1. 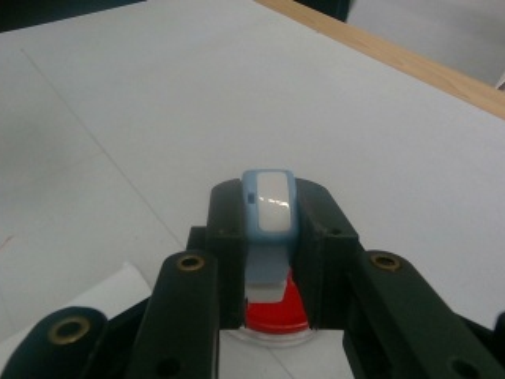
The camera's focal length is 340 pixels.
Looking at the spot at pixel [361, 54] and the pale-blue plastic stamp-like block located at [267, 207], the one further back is the spot at pixel [361, 54].
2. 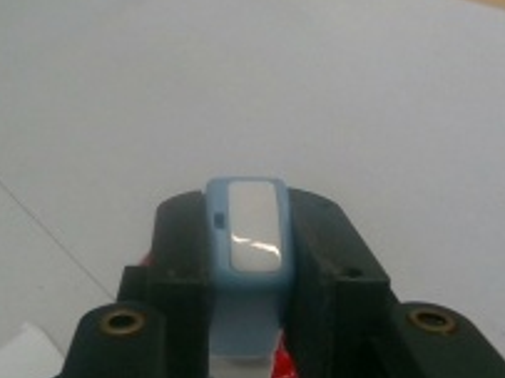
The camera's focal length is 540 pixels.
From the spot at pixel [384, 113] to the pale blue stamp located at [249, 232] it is 21.2 centimetres.
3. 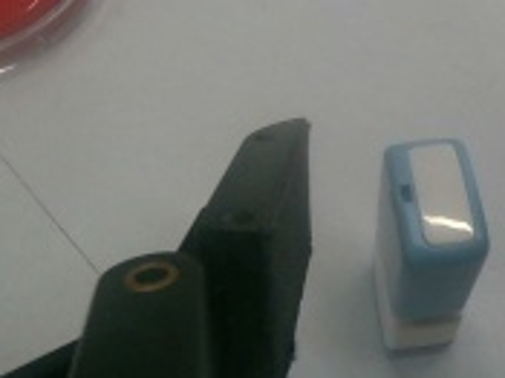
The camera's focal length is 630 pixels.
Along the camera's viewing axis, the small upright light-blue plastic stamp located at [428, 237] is 9.8 centimetres out.
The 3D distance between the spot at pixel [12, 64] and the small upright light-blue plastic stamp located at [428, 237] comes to 15.1 centimetres.
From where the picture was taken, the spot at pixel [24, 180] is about 18.5 centimetres away.
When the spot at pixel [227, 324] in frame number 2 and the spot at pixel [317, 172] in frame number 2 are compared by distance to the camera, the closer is the spot at pixel [227, 324] in frame number 2.
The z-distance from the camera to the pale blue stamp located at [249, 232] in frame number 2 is 9.1 centimetres.
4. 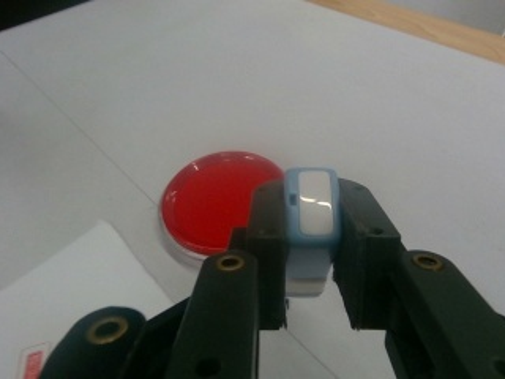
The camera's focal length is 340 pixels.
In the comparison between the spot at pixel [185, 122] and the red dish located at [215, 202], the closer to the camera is the red dish located at [215, 202].
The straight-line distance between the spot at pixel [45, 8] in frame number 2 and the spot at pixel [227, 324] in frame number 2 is 36.7 centimetres.
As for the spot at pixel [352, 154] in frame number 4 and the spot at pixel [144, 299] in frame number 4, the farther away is the spot at pixel [352, 154] in frame number 4.
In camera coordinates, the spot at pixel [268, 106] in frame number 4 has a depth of 28.0 centimetres.
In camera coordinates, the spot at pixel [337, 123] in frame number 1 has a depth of 29.6 centimetres.
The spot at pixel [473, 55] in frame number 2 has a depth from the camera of 32.1 centimetres.
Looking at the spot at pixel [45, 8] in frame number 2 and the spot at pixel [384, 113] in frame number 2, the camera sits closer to the spot at pixel [384, 113] in frame number 2.
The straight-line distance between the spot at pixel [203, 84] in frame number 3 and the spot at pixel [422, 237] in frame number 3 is 10.9 centimetres.
